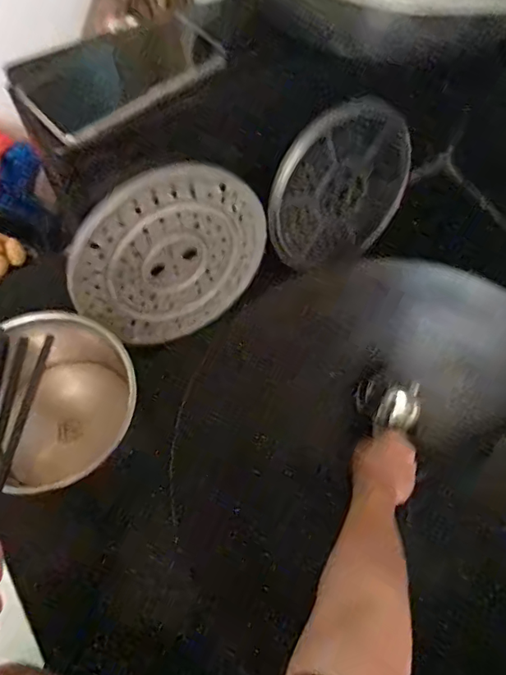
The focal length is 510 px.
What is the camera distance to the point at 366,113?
55.9 cm

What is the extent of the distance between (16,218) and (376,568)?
1295 millimetres

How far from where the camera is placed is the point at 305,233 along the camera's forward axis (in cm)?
63.1

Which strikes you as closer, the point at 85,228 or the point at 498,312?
the point at 85,228

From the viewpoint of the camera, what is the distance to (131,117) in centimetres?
41.7

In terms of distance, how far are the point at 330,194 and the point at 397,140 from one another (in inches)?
4.06

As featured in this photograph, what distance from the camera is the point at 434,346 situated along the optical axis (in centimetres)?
69.2

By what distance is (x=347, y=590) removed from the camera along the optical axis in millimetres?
408

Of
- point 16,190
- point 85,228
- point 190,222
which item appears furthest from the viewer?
point 16,190

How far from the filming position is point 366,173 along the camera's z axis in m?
0.624

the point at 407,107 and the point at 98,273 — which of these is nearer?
the point at 98,273

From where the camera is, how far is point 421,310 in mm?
703

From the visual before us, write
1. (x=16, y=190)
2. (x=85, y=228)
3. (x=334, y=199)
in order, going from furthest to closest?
(x=16, y=190)
(x=334, y=199)
(x=85, y=228)

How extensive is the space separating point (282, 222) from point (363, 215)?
0.130 metres

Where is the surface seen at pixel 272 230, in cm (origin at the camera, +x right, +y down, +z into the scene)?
(2.3, -12.5, 59.6)

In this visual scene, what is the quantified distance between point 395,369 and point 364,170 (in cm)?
27.2

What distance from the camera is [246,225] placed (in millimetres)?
576

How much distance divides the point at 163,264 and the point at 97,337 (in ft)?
0.408

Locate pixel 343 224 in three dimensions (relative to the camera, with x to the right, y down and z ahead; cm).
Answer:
(11.7, -14.6, 65.8)

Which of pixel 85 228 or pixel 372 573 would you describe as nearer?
pixel 372 573

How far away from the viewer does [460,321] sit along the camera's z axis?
67.8 cm

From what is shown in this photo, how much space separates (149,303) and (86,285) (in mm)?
89

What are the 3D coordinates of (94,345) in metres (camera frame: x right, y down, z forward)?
(-0.188, 0.009, 0.602)
